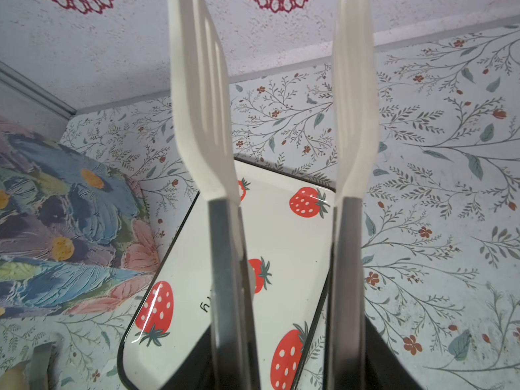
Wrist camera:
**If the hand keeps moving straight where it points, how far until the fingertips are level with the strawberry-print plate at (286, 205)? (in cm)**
24.7

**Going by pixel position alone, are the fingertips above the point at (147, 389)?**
Yes

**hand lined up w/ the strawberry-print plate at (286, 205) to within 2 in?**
No

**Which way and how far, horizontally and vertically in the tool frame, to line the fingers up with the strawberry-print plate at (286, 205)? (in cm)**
left: 0.6, then down: 10.2

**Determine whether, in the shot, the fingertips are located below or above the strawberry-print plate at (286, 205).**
Below

